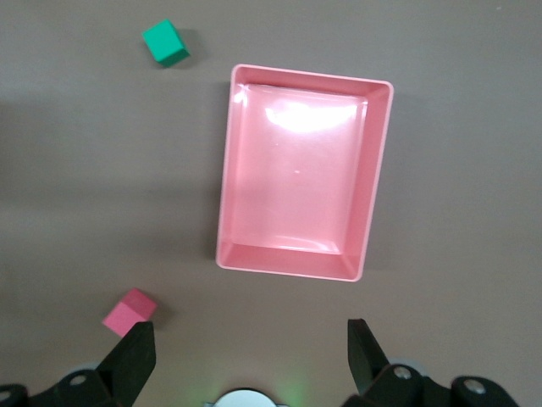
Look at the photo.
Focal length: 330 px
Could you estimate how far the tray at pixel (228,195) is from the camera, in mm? 576 mm
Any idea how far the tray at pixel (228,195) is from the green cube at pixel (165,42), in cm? 26.7 cm
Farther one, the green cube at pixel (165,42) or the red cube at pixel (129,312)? the red cube
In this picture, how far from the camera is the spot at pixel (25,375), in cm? 70.8 cm
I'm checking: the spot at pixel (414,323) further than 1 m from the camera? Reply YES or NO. NO
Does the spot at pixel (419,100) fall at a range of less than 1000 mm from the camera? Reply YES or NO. YES
